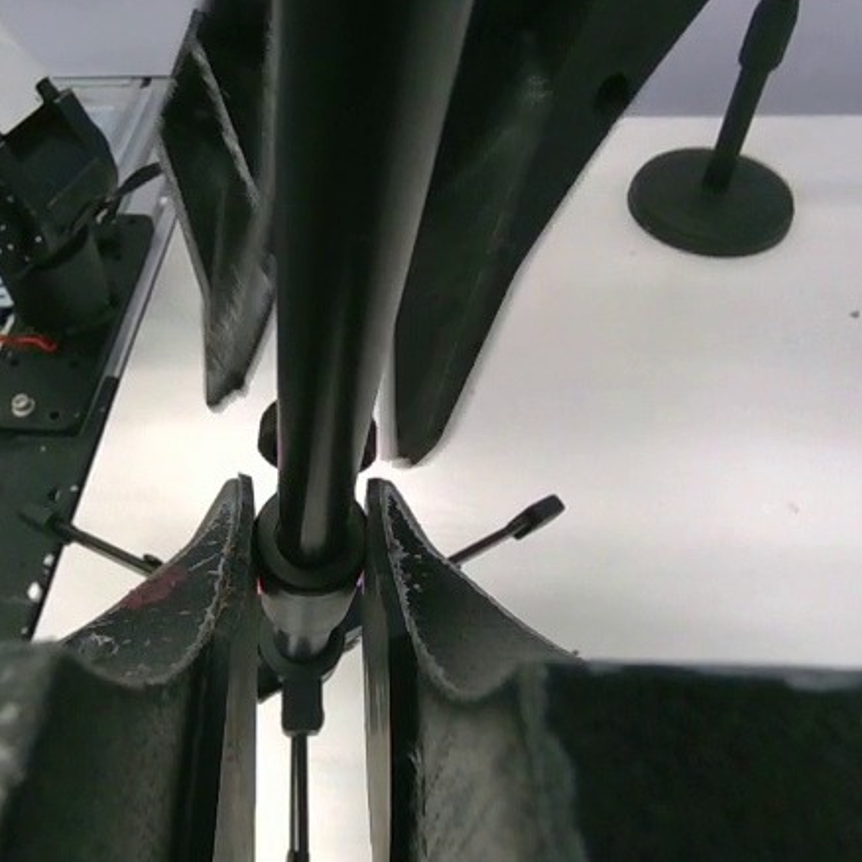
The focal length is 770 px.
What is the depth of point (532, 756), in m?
0.034
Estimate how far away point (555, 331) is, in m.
0.484
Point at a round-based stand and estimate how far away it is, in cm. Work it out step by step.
Pixel: (740, 221)
Edges: (629, 186), (791, 220)
Apparent size = √((791 − 629)² + (220 − 186)²) = 166 px
Real size ≈ 10.8 cm
Distance = focal length × real size ÷ apparent size = 770 × 10.8 ÷ 166 = 50.1 cm
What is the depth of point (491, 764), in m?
0.041
